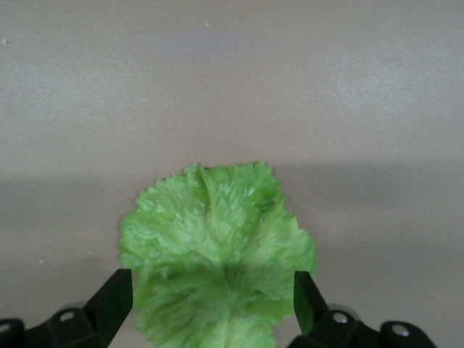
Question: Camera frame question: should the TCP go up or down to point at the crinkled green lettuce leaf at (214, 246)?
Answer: up

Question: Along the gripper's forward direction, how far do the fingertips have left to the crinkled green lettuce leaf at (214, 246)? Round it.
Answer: 1cm

